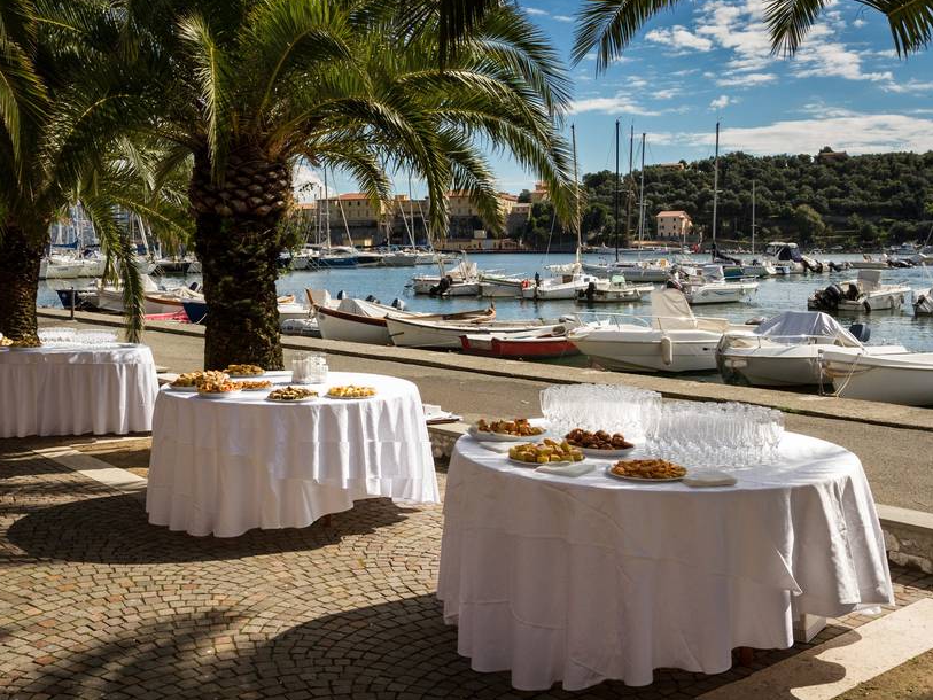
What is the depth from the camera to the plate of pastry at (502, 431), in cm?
486.7
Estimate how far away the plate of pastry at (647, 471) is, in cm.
402.7
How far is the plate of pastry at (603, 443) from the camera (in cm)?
456.2
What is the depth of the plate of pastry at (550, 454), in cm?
432.4
